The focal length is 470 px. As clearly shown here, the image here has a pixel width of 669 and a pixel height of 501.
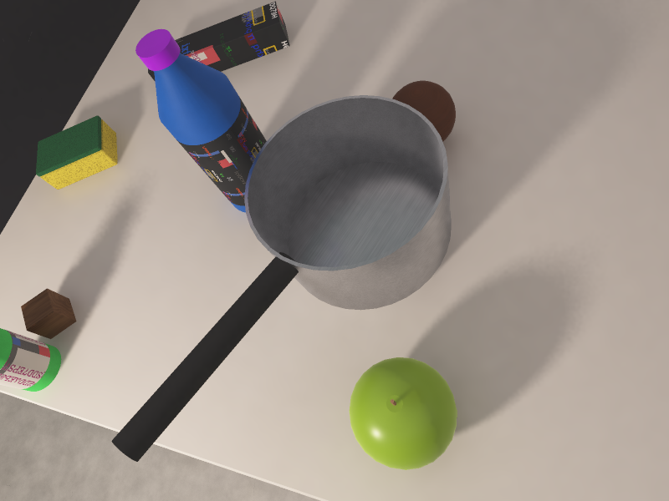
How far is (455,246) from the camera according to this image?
1.427ft

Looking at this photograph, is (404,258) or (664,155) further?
(664,155)

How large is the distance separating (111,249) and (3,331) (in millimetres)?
138

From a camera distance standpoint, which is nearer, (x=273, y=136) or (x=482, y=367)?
(x=482, y=367)

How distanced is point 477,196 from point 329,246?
0.493ft

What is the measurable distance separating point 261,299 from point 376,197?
7.14 inches

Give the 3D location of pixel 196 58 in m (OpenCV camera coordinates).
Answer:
(-0.178, -0.248, 0.611)

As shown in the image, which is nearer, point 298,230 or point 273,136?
point 273,136

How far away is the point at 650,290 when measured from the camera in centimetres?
37.4

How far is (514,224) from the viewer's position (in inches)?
16.89

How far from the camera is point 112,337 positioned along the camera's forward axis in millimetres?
492

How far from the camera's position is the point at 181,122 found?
39.4 cm

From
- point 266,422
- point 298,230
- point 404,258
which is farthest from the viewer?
point 298,230

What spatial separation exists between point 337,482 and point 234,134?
0.30 m

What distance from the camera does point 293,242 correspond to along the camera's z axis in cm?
47.9

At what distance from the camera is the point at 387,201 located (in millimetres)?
471

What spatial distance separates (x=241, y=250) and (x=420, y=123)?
22.3 centimetres

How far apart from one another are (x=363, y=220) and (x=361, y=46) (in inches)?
9.89

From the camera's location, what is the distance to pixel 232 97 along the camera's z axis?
0.41 metres

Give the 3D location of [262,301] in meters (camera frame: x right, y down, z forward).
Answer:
(-0.054, 0.038, 0.352)

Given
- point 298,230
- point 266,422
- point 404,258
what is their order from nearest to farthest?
point 404,258
point 266,422
point 298,230

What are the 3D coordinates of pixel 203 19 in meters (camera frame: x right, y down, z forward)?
(-0.193, -0.341, 0.700)

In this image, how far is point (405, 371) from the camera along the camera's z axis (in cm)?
33.2
